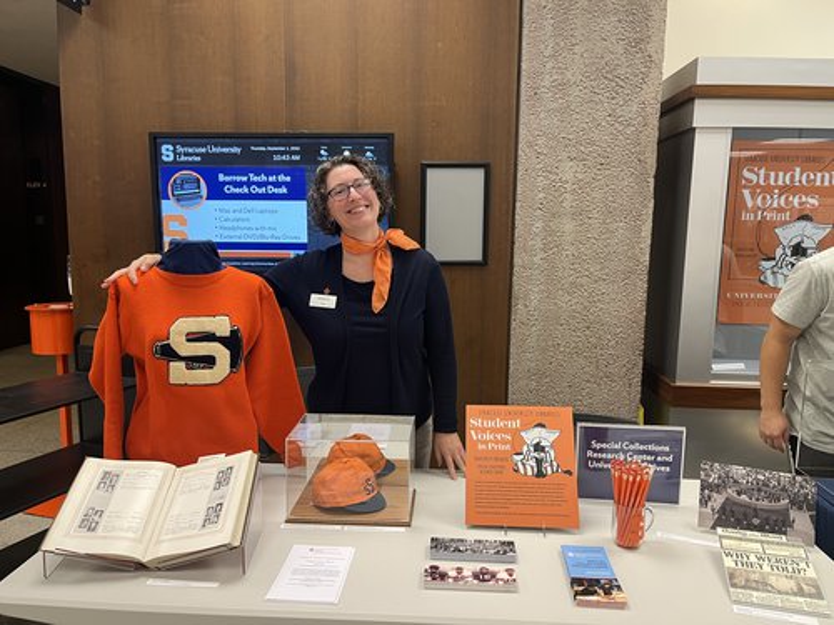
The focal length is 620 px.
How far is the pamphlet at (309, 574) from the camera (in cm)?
116.2
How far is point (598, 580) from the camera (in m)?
1.136
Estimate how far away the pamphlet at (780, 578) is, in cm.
113.7
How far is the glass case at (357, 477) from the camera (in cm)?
137.9
